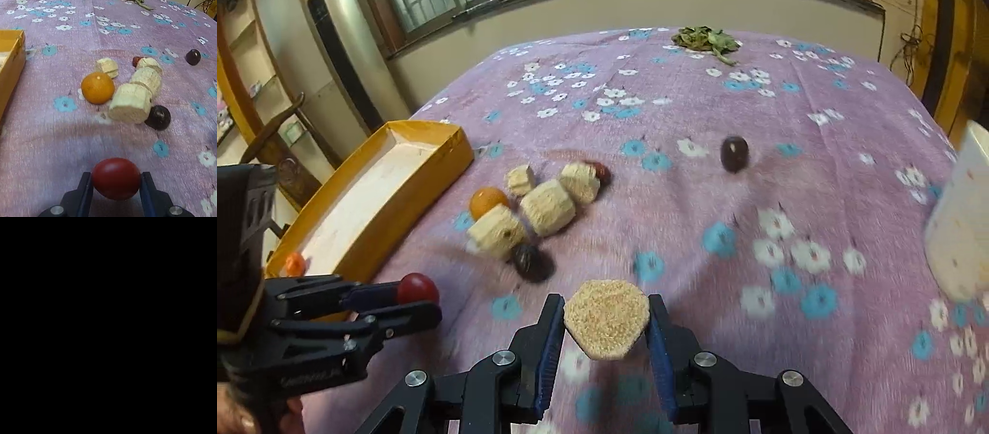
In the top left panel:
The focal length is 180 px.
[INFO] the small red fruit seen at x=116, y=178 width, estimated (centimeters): 3.2
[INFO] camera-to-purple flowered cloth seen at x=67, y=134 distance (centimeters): 15.1
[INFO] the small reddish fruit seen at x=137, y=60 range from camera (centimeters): 21.0
